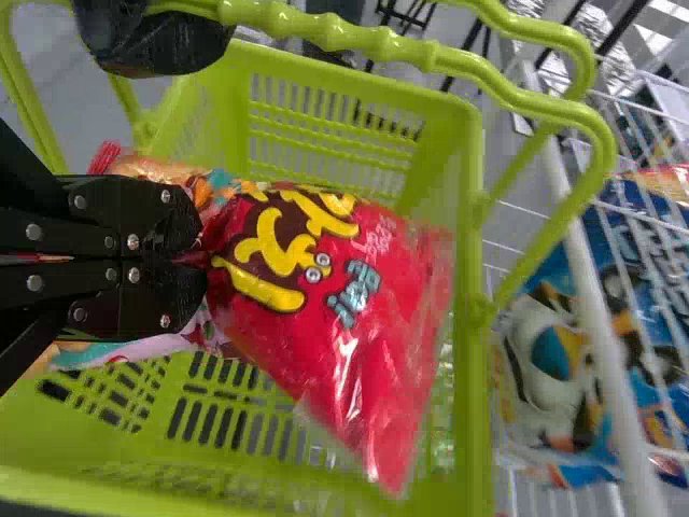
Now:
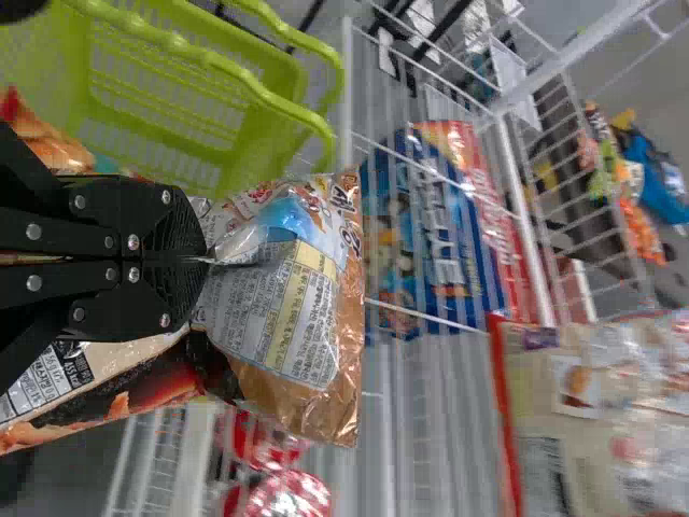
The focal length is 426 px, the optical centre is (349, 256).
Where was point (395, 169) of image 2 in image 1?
[614, 235]
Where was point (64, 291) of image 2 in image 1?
on the gripper
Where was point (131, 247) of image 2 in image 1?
on the gripper
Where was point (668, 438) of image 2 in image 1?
out of view
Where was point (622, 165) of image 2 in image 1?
out of view
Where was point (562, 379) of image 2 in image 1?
out of view
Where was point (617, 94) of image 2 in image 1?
out of view
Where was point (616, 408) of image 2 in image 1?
out of view
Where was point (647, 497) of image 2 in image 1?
out of view
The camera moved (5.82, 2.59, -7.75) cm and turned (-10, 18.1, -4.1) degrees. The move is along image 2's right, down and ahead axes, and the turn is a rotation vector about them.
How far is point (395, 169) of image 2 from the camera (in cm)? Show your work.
Match in image 1: (614, 235)
Lens distortion: small
Corrected for the turn = (614, 235) rotated by (10, -18.1, 4.1) degrees = (460, 179)
Parallax in x = 460 − 395 = 65 px
Pixels from centre = 460 − 349 = 111 px
Depth = (focal length × move right − pixels from centre × move ahead) ÷ parallax = (426 × 5.82 − 111 × (-7.75)) ÷ 65 = (2479.32 − (-860.25)) ÷ 65 = 3339.57 ÷ 65 = 51.4 cm
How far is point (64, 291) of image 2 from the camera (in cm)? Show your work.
Match in image 1: it moves with the camera, so can't triangulate
Depth ≈ 10.5 cm
